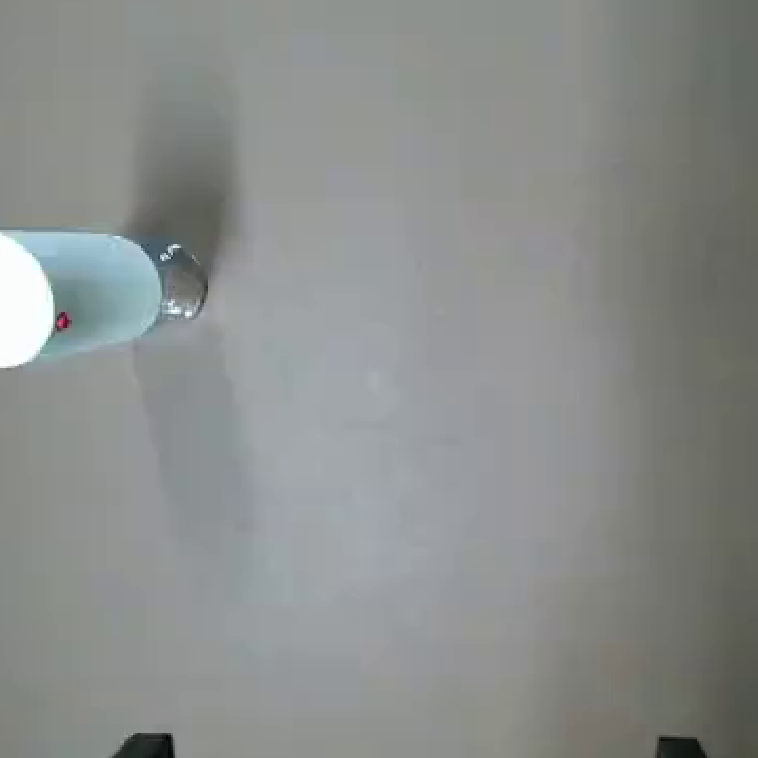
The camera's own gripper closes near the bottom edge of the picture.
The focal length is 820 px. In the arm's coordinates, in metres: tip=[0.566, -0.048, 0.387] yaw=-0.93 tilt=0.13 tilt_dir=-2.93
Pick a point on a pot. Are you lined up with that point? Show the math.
Pot: at (49, 295)
Where the gripper would land: (494, 417)
Error right in the image ≈ -0.185 m
Error up in the image ≈ 0.082 m
Image right, in the arm's axes = (cos(yaw), sin(yaw)) = (cos(-0.93), sin(-0.93)) = (0.598, -0.802)
Image up, in the arm's axes = (-sin(yaw), cos(yaw)) = (0.802, 0.598)
Move = error right × image right + error up × image up = -0.185 × (0.598, -0.802) + 0.082 × (0.802, 0.598) = (-0.045, 0.197) m
New position = tip + move = (0.566, -0.048) + (-0.045, 0.197) = (0.521, 0.149) m
Distance to move = √((-0.045)² + 0.197²) = 0.202 m
Lined up (within 0.02 m)? 0.202 ≥ 0.02, so no
